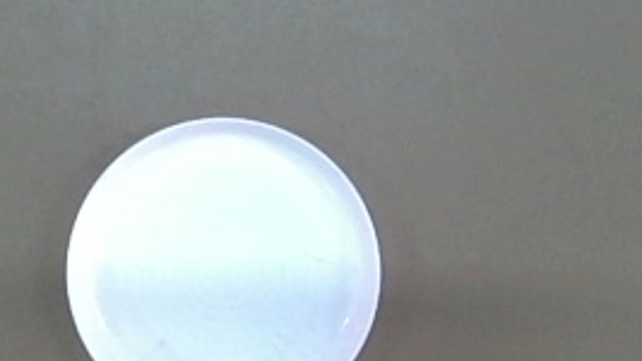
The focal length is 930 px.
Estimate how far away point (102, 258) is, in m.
0.56
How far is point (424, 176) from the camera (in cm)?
55.4
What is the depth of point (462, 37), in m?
0.54
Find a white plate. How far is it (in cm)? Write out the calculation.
Pixel: (224, 263)
Edge pixels: (68, 273), (378, 273)
Size in pixels = 378 - 68 = 310 px
True size: about 18.4 cm
Distance from the camera = focal length * true size / size in pixels = 930 * 18.4 / 310 = 55.2 cm
